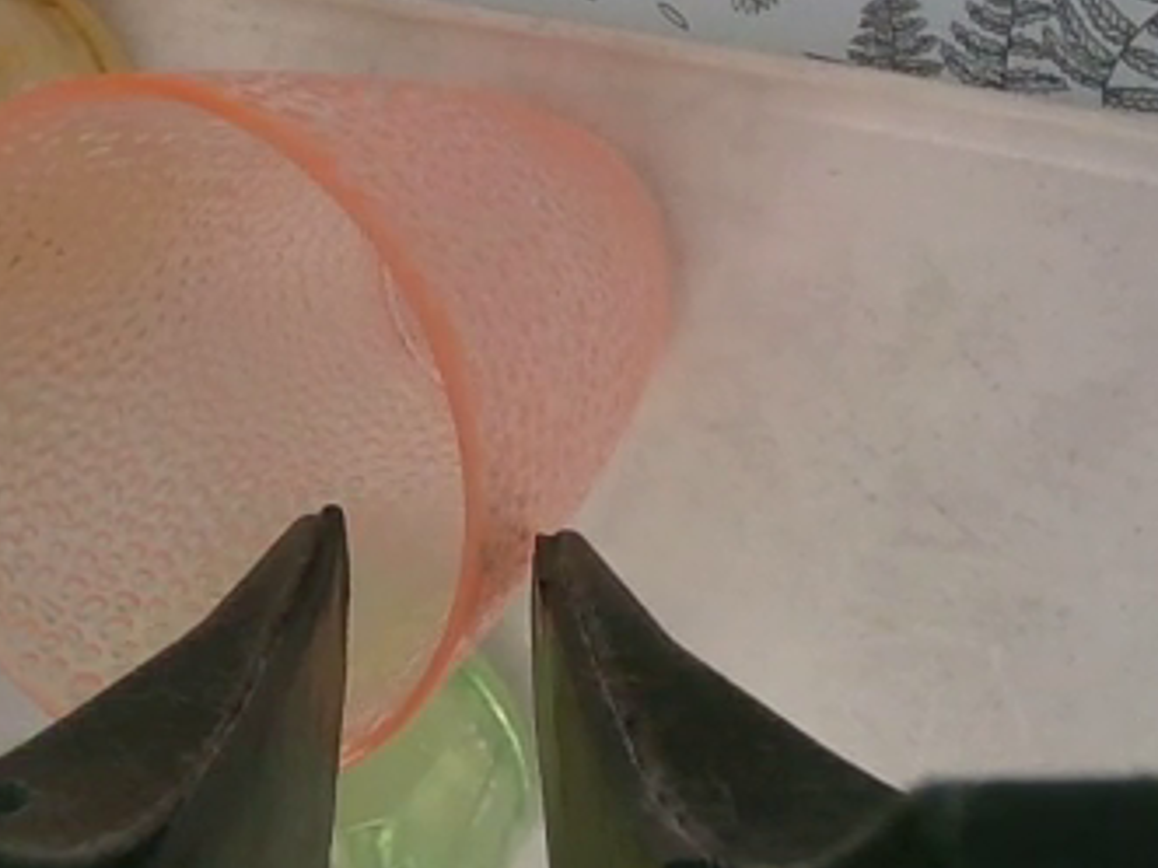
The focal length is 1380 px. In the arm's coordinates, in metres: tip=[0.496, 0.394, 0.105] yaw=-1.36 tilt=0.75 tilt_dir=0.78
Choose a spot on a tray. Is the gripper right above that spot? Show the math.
Tray: pixel (1009, 348)
Where the gripper would land: (675, 383)
Gap right in the image ≈ 0.048 m
Gap up in the image ≈ 0.011 m
Image right, in the arm's axes = (cos(yaw), sin(yaw)) = (cos(-1.36), sin(-1.36)) = (0.209, -0.978)
Image up, in the arm's axes = (-sin(yaw), cos(yaw)) = (0.978, 0.209)
Move = gap right × image right + gap up × image up = 0.048 × (0.209, -0.978) + 0.011 × (0.978, 0.209) = (0.021, -0.045) m
Goal = tip + move = (0.496, 0.394) + (0.021, -0.045) = (0.517, 0.349) m
Length of the move = √(0.021² + (-0.045)²) = 0.050 m
Lined up (within 0.02 m)? 0.050 ≥ 0.02, so no
